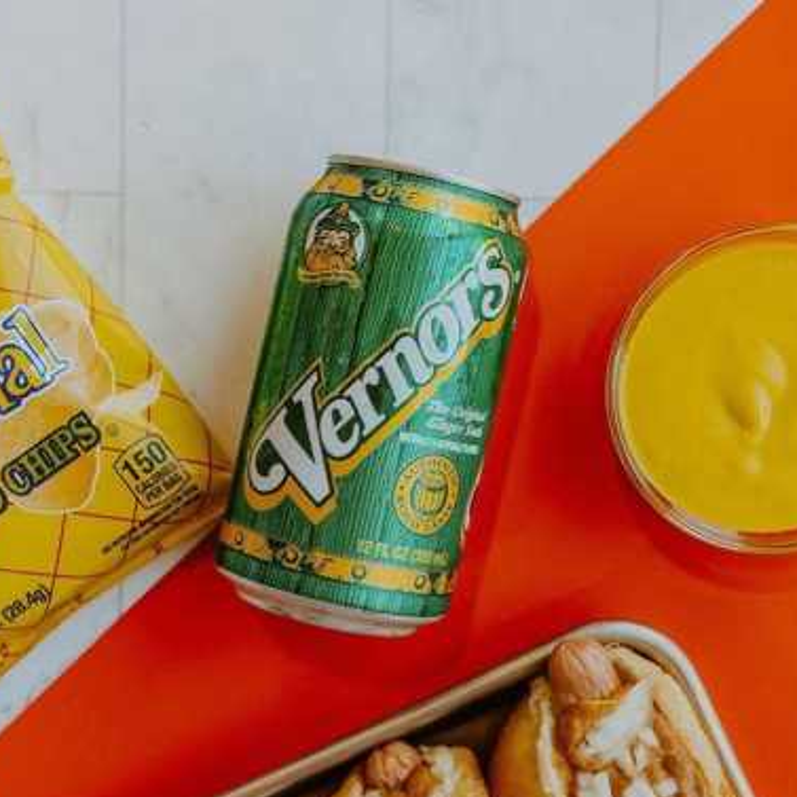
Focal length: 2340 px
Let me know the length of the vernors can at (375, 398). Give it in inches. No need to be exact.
Approx. 5 inches
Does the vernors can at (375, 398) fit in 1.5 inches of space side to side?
Nope
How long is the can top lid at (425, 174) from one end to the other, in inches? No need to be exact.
Approx. 2 inches
